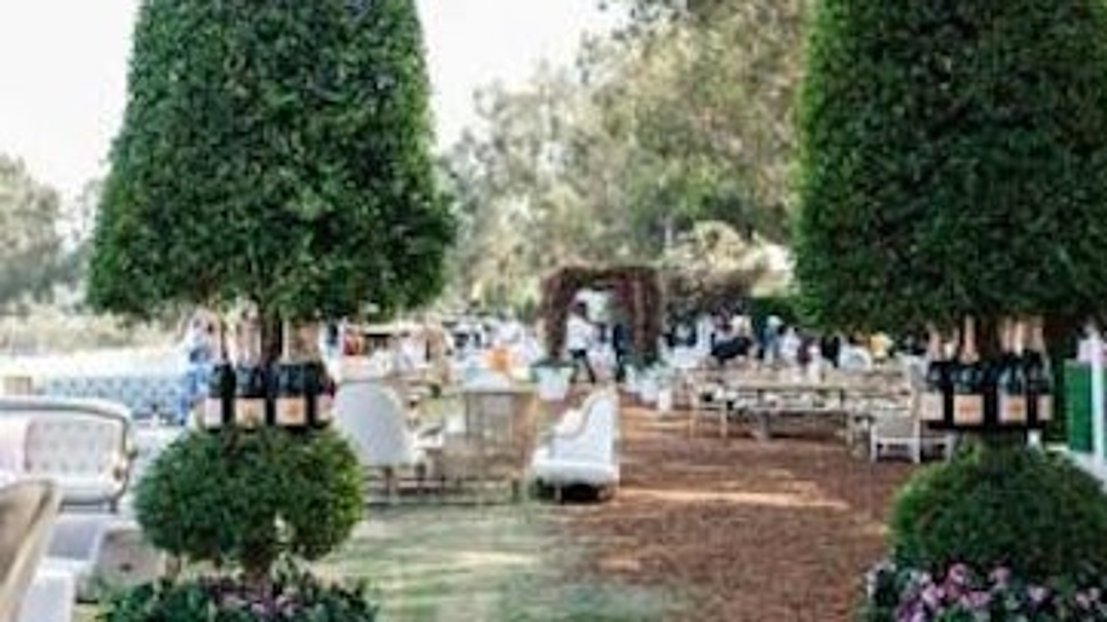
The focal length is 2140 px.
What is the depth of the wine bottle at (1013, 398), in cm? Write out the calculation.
Opposite edges: (1012, 355), (1011, 431)
Actual size ≈ 26.4 cm
Size in pixels = √((1012 - 1011)² + (431 - 355)²) = 76 px
Distance from the camera = focal length × actual size / size in pixels = 2140 × 26.4 / 76 = 743.4 cm
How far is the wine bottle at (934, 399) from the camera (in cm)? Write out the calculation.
Opposite edges: (940, 359), (935, 430)
Actual size ≈ 25.0 cm
Size in pixels = √((940 - 935)² + (430 - 359)²) = 71 px
Distance from the camera = focal length × actual size / size in pixels = 2140 × 25.0 / 71 = 753.5 cm
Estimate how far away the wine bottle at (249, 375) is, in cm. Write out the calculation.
Opposite edges: (250, 322), (249, 428)
Actual size ≈ 37.4 cm
Size in pixels = √((250 - 249)² + (428 - 322)²) = 106 px
Distance from the camera = focal length × actual size / size in pixels = 2140 × 37.4 / 106 = 755.1 cm
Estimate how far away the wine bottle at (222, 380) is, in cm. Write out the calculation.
Opposite edges: (223, 342), (216, 429)
Actual size ≈ 30.7 cm
Size in pixels = √((223 - 216)² + (429 - 342)²) = 87 px
Distance from the camera = focal length × actual size / size in pixels = 2140 × 30.7 / 87 = 755.1 cm
